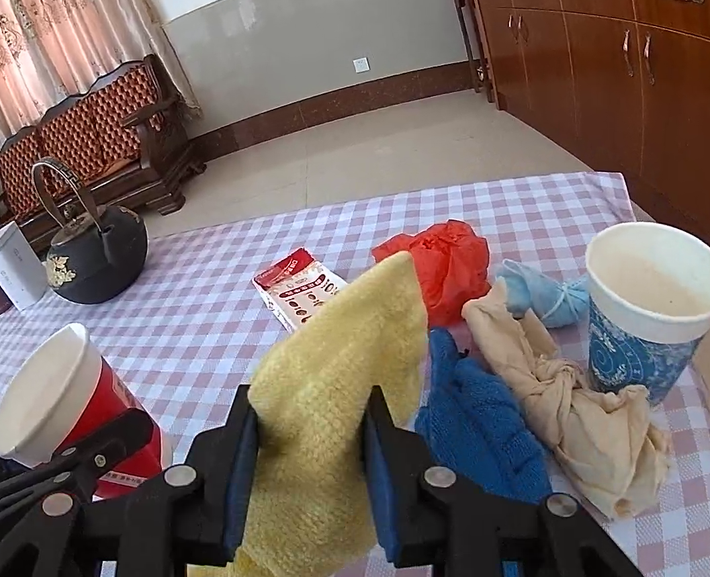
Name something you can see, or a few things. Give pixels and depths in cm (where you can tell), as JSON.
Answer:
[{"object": "blue-patterned cup", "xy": [648, 312]}, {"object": "blue cloth", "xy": [483, 426], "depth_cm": 16.5}, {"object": "yellow cloth", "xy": [336, 399], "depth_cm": 10.0}, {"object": "red plastic bag", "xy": [447, 264], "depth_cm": 24.7}, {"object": "knotted beige rag", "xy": [564, 392], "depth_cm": 17.2}, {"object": "checked counter", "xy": [222, 298], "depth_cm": 37.9}]

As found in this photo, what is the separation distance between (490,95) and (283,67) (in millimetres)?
1225

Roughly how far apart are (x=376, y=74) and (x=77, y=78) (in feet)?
6.527

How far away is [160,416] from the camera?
27.5cm

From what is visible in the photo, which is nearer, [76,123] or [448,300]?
[448,300]

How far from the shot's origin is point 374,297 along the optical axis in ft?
0.384

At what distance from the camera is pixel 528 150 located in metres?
1.503

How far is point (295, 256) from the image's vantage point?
0.333 meters

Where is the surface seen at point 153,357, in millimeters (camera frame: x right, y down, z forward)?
(-179, 62, 333)

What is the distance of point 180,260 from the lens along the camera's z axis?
46.9cm

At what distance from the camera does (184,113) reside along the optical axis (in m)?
2.284

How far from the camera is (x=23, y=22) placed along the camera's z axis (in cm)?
163.7

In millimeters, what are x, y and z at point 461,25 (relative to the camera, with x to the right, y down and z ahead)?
(696, -1594, 2095)

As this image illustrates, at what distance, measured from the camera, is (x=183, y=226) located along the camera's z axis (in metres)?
1.786

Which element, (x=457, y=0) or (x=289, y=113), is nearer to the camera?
(x=457, y=0)

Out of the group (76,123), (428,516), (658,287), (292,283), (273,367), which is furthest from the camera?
(76,123)

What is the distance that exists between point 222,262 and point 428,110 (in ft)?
6.859

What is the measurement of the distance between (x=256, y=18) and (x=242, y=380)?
96.41 inches
